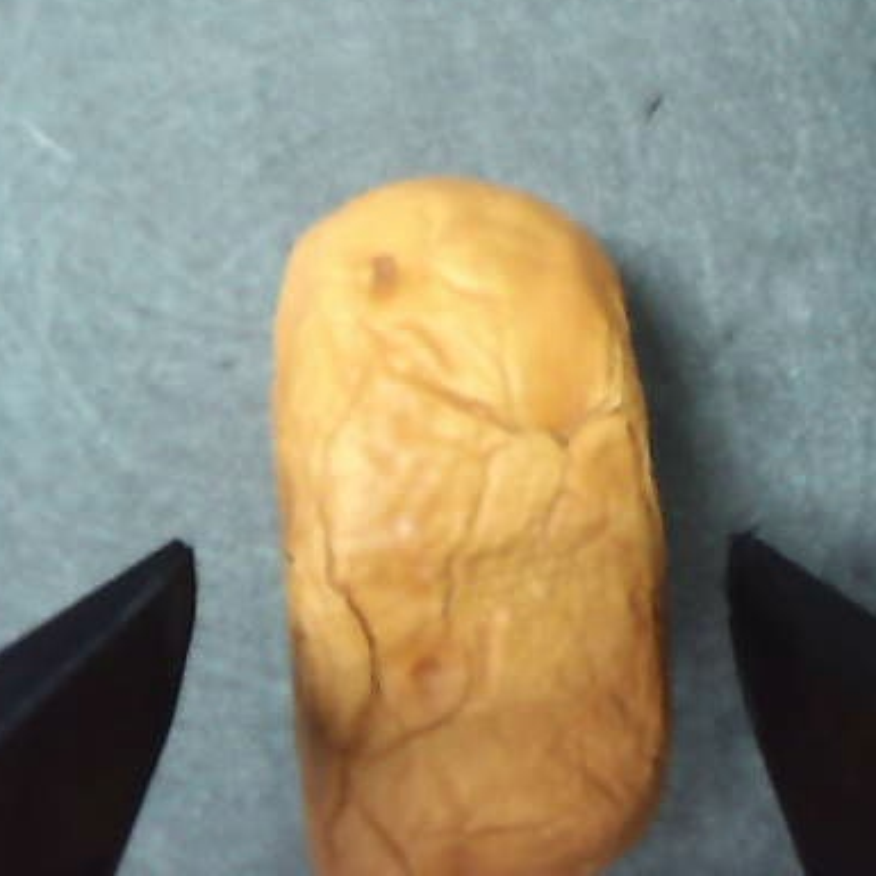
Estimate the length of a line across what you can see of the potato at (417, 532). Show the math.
Physical size ≈ 4.4 cm
Endpoints: (285, 542), (659, 514)
Size in the image = √((659 − 285)² + (542 − 514)²) = 375 px
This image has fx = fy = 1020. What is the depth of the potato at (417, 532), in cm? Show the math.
Distance from the camera = focal length × physical size ÷ size in the image = 1020 × 4.4 ÷ 375 = 12.0 cm
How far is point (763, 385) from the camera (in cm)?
15.9
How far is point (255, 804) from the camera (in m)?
0.156
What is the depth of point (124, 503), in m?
0.162
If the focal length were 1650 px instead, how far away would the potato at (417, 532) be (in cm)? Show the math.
Distance from the camera = focal length × physical size ÷ size in the image = 1650 × 4.4 ÷ 375 = 19.4 cm
